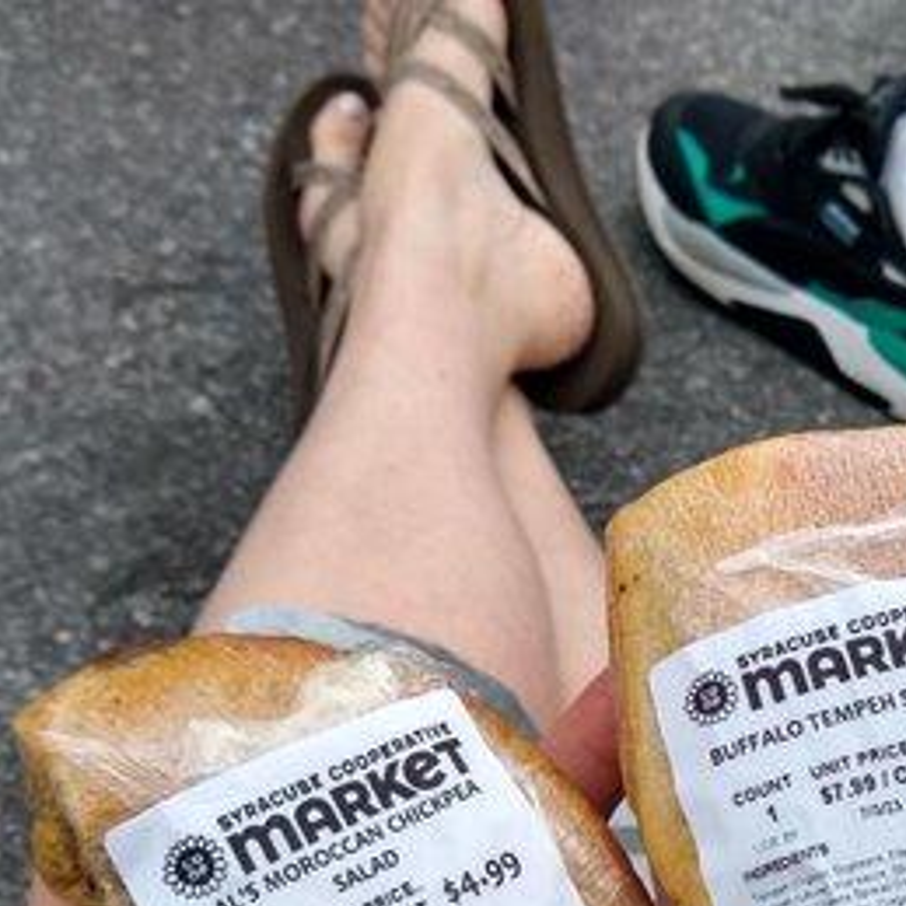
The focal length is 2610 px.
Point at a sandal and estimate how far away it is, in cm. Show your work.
Position in the image: (295, 250)
Opposite edges: (302, 425), (320, 78)
Size in the image = √((320 − 302)² + (425 − 78)²) = 347 px
True size ≈ 17.1 cm
Depth = focal length × true size / size in the image = 2610 × 17.1 / 347 = 128.6 cm
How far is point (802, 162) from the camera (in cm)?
139.2
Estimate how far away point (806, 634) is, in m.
0.821
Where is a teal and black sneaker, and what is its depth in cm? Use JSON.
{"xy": [834, 246], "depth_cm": 137.8}
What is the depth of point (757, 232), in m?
1.379
